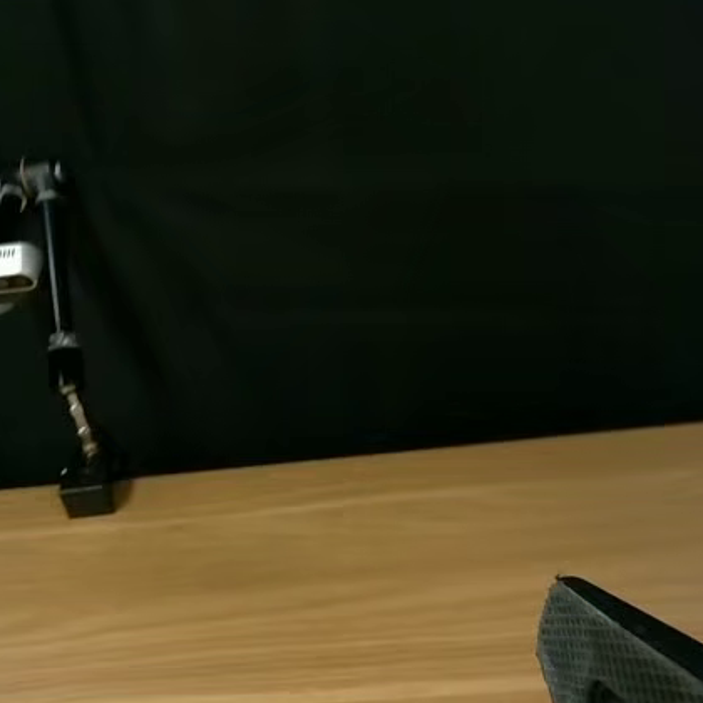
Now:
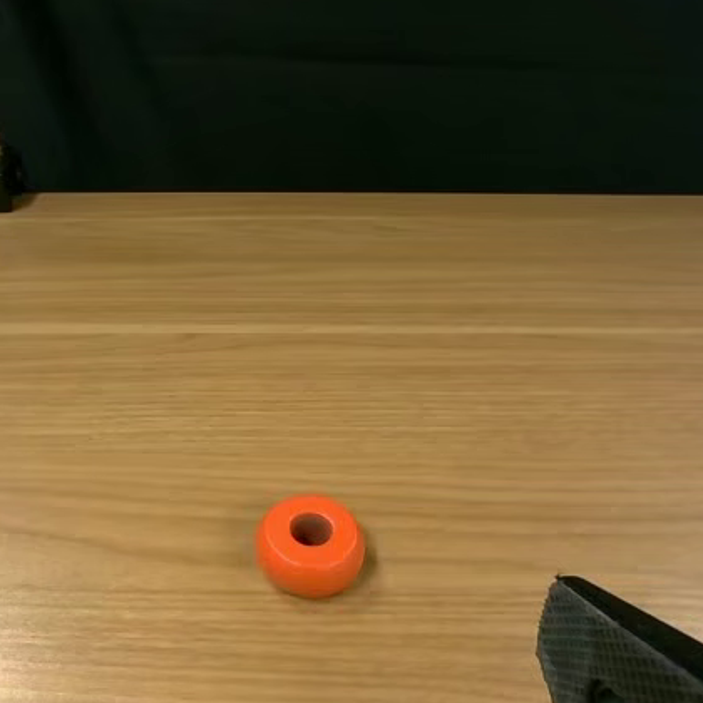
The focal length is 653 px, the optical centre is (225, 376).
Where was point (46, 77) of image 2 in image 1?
[125, 348]
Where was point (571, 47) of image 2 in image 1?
[645, 277]
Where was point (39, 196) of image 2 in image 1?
[138, 484]
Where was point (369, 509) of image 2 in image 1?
out of view
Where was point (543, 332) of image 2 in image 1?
hidden
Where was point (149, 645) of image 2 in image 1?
out of view
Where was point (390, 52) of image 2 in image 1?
[459, 299]
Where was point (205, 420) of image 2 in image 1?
out of view
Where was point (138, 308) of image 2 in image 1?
[259, 666]
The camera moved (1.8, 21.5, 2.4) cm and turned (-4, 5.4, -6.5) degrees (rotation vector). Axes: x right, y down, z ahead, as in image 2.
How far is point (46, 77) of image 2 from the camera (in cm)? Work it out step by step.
In image 1: (125, 348)
Lens distortion: small
Without the rotation = (125, 348) rotated by (4, -5.4, 6.5) degrees = (67, 286)
Shift in y = 286 − 77 = 209 px
Pixels from centre = 286 − 376 = -90 px
Depth = (focal length × move down − pixels from centre × move ahead) ÷ shift = (653 × 21.5 − (-90) × 2.4) ÷ 209 = (14039.5 − (-216)) ÷ 209 = 14255.5 ÷ 209 = 68.2 cm
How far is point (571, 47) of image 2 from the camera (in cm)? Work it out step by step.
In image 1: (645, 277)
Lens distortion: small
Without the rotation = (645, 277) rotated by (4, -5.4, 6.5) degrees = (577, 280)
Shift in y = 280 − 47 = 233 px
Pixels from centre = 280 − 376 = -96 px
Depth = (focal length × move down − pixels from centre × move ahead) ÷ shift = (653 × 21.5 − (-96) × 2.4) ÷ 233 = (14039.5 − (-230.4)) ÷ 233 = 14269.9 ÷ 233 = 61.2 cm
